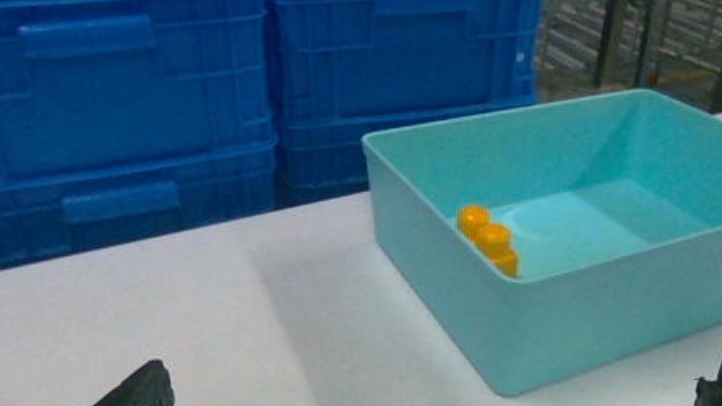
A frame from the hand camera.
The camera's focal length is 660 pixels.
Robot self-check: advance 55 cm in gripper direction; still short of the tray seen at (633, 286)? no
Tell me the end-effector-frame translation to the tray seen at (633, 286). Move 146 mm to the right, 172 mm down and 254 mm forward.
